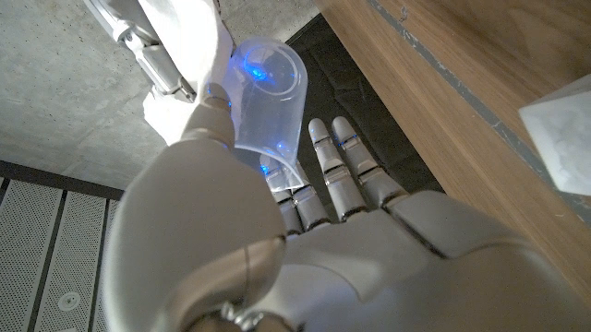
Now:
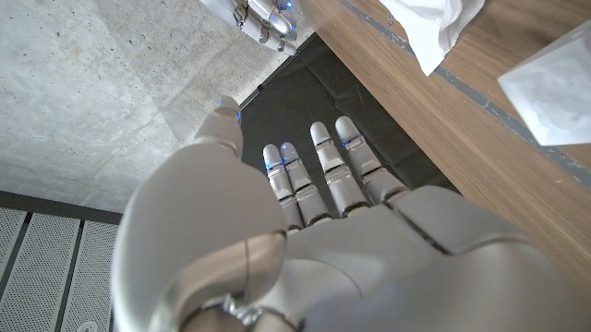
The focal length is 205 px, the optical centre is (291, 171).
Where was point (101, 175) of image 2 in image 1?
[84, 146]
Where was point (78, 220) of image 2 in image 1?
[60, 190]
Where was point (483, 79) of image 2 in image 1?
[498, 98]
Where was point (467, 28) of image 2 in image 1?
[490, 38]
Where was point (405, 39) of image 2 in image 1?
[418, 38]
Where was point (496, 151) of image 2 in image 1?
[497, 172]
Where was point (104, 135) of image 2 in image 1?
[88, 103]
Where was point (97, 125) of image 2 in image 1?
[79, 93]
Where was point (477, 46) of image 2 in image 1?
[498, 61]
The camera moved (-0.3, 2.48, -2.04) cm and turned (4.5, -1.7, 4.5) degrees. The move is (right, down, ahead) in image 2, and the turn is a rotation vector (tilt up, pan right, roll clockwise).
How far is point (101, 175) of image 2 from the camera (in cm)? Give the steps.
In image 1: (84, 146)
Lens distortion: small
Corrected for the turn = (84, 146) rotated by (-4.5, 1.7, -4.5) degrees = (96, 178)
Shift in x = 96 - 101 = -5 px, too small to triangulate
Depth by eye ≈ 100.7 cm
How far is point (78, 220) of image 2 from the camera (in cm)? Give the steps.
In image 1: (60, 190)
Lens distortion: small
Corrected for the turn = (60, 190) rotated by (-4.5, 1.7, -4.5) degrees = (73, 223)
Shift in x = 73 - 78 = -5 px, too small to triangulate
Depth by eye ≈ 106.0 cm
